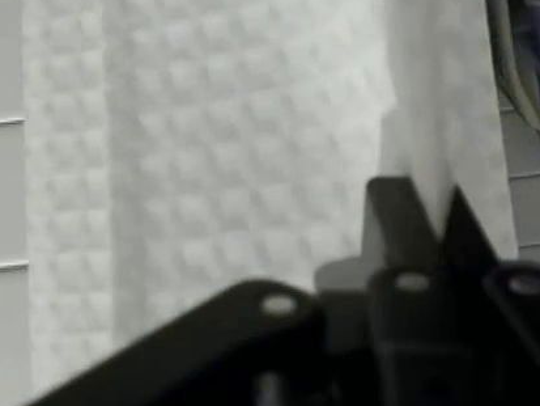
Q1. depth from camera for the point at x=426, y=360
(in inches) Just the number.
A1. 4.1

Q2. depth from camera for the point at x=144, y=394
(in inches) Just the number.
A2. 4.1

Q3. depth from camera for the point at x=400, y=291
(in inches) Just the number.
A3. 5.0

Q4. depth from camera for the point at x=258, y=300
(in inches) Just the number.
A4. 4.8

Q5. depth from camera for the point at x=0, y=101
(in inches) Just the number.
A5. 20.9

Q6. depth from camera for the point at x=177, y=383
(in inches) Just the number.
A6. 4.1

